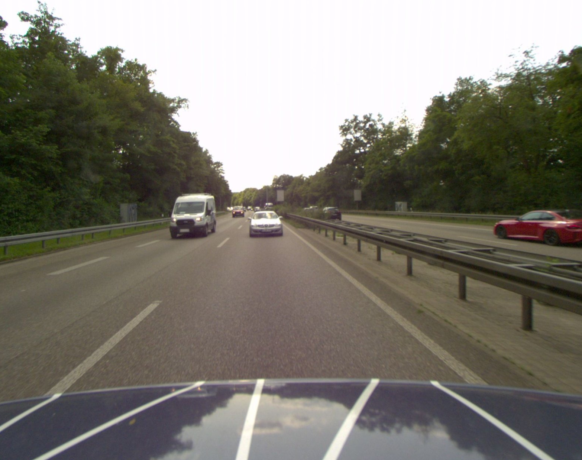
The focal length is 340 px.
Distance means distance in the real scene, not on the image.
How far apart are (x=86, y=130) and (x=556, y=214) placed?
30.8 meters

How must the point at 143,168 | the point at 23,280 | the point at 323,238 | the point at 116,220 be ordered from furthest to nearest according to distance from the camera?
the point at 143,168 > the point at 116,220 > the point at 323,238 > the point at 23,280

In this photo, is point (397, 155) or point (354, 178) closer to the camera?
point (397, 155)

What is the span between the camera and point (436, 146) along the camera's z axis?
35542 millimetres

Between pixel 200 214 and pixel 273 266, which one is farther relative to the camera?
pixel 200 214

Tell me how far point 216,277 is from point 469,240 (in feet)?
46.5

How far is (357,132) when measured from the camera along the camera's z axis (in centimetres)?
6958

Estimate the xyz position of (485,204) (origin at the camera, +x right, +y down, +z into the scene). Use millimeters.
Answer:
(16843, -2361, 31211)

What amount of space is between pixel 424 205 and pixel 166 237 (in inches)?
1336

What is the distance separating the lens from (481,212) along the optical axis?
3234cm

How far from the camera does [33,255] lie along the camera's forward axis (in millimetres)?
11812

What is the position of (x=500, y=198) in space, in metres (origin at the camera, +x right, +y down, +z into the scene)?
(17.25, -2.67, 29.80)

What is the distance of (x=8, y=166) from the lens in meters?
14.9

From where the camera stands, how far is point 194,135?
4245 cm

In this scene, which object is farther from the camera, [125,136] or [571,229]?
[125,136]

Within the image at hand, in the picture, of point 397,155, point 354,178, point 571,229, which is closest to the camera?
point 571,229

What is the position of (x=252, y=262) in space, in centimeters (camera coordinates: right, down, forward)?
(-122, 94, 1011)

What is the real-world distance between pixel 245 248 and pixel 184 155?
107 feet

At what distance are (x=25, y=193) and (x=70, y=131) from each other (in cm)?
619

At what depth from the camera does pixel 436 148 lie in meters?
37.1

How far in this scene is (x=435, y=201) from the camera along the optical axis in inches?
1585

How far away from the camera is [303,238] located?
672 inches

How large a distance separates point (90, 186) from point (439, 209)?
1361 inches
